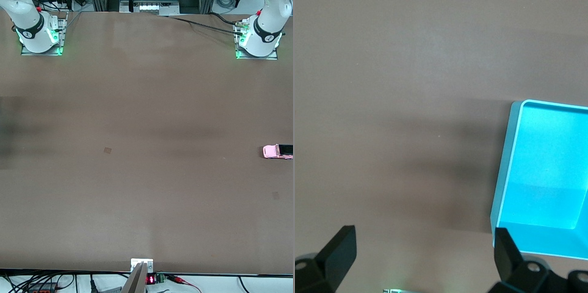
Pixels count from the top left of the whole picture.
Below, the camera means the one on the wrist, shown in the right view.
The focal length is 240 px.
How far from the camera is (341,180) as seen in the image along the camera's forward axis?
1.905 feet

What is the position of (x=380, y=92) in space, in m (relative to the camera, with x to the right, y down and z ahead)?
(-0.134, -0.120, 0.524)

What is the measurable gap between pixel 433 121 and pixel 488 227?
0.30 m

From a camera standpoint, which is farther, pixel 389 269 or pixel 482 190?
pixel 389 269

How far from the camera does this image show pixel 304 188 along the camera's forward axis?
0.59 m

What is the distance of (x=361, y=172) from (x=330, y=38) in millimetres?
305

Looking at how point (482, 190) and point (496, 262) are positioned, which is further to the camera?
point (482, 190)

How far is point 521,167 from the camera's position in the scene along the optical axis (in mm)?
557

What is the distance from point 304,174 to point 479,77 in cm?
47.7

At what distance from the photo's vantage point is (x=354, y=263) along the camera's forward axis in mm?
643

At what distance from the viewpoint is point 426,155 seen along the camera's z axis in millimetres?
557

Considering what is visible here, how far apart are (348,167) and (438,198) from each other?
0.758 ft

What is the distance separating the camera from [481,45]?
1.616ft

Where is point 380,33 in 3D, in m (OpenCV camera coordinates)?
(-0.128, -0.236, 0.493)

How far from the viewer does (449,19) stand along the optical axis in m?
0.48

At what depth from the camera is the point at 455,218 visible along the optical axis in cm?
59.7

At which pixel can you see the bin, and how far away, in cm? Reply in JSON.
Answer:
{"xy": [505, 177], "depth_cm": 47.0}

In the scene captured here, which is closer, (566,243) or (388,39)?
(388,39)
